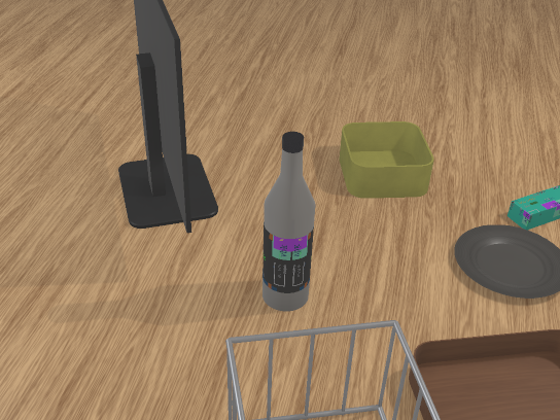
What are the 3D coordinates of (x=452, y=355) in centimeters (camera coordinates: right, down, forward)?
(25.4, 21.5, 103.8)

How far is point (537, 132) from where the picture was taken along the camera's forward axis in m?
1.595

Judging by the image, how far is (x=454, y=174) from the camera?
57.06 inches

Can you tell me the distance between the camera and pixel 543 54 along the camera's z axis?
6.339 ft

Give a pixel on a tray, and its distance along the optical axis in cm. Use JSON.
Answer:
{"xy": [523, 403], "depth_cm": 98.8}

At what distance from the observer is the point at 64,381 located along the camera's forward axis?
3.248 ft

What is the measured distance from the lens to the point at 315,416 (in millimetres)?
952

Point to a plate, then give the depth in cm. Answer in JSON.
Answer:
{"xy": [513, 261], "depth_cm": 122.8}

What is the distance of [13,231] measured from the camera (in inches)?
49.54

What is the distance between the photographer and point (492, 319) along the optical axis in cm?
112.0

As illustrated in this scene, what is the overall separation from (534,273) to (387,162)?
397mm

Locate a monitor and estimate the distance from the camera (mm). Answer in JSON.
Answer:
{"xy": [162, 126], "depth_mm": 1232}

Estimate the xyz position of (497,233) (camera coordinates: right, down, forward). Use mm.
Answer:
(393, 42, 1280)

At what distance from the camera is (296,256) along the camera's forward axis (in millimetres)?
1052

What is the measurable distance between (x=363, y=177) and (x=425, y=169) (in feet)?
0.387

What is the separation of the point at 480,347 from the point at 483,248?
0.264 meters

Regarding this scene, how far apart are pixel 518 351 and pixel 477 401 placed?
12.1 centimetres
